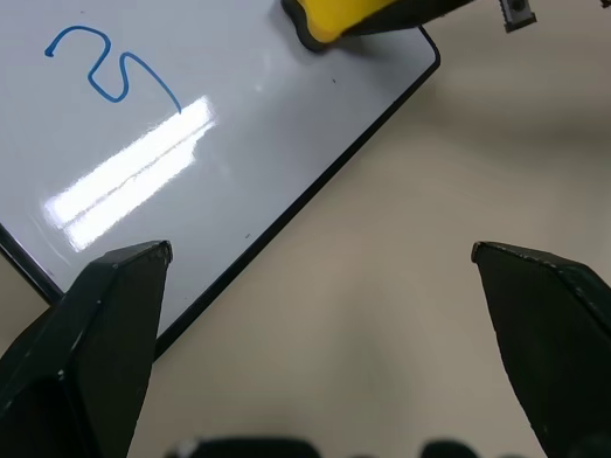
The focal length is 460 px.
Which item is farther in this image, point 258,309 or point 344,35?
point 344,35

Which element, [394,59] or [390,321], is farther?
[394,59]

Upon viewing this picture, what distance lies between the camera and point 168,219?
170mm

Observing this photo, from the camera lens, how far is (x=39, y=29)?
0.158 meters

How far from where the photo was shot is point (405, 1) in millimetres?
232

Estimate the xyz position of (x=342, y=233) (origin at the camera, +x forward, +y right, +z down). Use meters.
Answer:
(0.211, 0.017, 0.002)

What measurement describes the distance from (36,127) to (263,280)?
0.325 feet

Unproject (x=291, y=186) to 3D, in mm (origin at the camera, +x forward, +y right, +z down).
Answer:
(208, -6, -19)

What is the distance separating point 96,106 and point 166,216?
4.7 cm

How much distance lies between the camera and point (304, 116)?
22.3 centimetres

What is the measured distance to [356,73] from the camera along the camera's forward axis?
0.828 feet

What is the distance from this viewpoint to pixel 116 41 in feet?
0.573

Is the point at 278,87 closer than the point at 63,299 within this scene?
No

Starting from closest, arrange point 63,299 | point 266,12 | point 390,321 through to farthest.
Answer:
point 63,299
point 390,321
point 266,12

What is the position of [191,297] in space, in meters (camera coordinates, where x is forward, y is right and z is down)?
(0.166, -0.041, 0.025)

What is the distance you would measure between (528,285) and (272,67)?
0.170m

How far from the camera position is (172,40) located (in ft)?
0.622

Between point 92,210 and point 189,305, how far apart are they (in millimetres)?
47

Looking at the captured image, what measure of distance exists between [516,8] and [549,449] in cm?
20.8

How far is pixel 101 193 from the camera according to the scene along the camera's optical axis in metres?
0.158

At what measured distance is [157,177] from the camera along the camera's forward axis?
17.1cm

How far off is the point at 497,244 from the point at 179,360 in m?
0.111

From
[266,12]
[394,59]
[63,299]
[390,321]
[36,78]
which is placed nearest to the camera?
[63,299]
